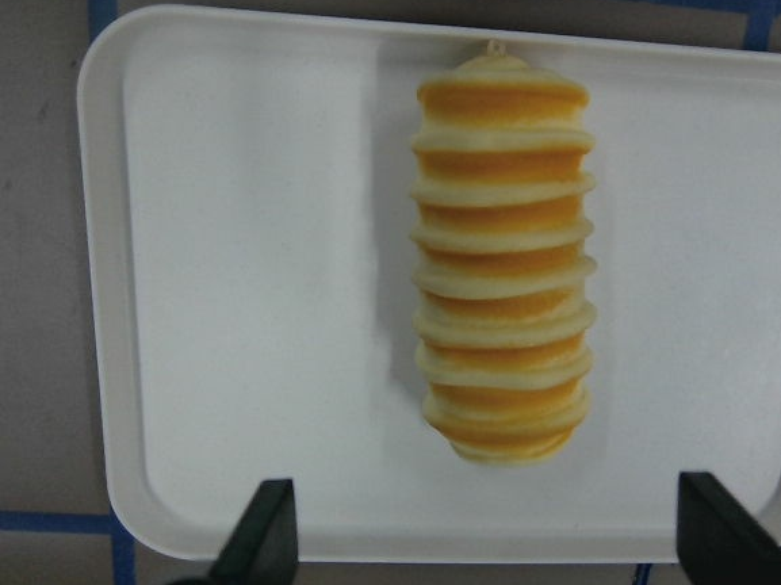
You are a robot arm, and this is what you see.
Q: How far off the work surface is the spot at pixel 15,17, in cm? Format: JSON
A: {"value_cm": 0.0}
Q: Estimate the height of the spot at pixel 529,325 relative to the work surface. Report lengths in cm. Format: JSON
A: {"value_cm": 4.3}
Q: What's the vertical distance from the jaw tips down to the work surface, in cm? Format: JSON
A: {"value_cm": 10.5}
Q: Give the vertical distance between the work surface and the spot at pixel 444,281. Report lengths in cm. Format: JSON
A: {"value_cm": 3.7}
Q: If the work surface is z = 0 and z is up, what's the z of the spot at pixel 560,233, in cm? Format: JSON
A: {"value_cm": 4.2}
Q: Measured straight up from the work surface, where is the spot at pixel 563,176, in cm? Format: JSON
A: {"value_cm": 3.9}
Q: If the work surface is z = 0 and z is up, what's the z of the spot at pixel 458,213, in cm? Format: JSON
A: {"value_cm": 3.9}
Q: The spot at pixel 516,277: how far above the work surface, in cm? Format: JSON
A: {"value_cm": 4.4}
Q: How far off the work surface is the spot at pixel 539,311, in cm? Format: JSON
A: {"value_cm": 4.1}
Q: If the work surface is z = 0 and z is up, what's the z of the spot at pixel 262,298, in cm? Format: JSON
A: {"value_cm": 0.0}
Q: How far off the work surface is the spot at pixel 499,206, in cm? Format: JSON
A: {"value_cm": 4.3}
